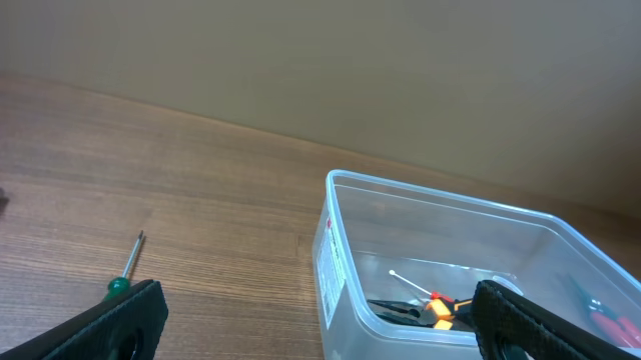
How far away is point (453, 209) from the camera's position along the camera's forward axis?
0.374m

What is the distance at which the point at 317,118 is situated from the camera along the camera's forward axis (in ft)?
1.991

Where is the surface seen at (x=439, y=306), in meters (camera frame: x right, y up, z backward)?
(0.112, -0.120, -0.309)

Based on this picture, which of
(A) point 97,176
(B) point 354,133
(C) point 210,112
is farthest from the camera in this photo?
(B) point 354,133

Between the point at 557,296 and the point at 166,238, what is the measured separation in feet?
1.456

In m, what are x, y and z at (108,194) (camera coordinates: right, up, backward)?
(-0.229, -0.014, -0.346)

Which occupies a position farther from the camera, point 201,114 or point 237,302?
point 201,114

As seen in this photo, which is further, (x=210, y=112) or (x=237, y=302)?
(x=210, y=112)

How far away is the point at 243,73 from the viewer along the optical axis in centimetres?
54.9

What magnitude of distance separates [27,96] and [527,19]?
2.606 ft

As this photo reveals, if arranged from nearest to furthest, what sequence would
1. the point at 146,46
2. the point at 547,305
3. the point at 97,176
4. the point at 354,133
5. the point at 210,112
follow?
the point at 97,176 < the point at 547,305 < the point at 146,46 < the point at 210,112 < the point at 354,133

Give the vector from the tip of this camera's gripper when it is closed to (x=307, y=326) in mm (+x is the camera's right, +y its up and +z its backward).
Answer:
(-11, -93, -187)

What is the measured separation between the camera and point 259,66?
0.546 m

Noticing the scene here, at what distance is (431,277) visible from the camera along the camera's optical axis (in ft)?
1.271

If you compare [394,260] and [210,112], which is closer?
[394,260]

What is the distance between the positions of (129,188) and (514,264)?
0.489 metres

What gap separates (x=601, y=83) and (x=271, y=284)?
2.401 feet

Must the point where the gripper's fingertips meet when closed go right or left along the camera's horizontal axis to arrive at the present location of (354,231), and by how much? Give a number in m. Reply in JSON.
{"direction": "right", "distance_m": 0.038}

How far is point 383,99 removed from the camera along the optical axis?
60.0cm

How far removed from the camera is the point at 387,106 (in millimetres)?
608

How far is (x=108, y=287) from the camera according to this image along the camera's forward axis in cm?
25.4

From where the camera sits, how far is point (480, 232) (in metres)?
0.396

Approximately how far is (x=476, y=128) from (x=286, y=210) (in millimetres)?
450

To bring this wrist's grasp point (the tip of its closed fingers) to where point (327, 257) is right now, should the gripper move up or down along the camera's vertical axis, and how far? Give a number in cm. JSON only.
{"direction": "down", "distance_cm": 3.3}

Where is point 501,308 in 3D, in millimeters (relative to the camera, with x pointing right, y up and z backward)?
(45, -32, -81)

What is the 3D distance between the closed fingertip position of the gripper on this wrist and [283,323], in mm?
205

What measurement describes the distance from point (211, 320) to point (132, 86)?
0.452 m
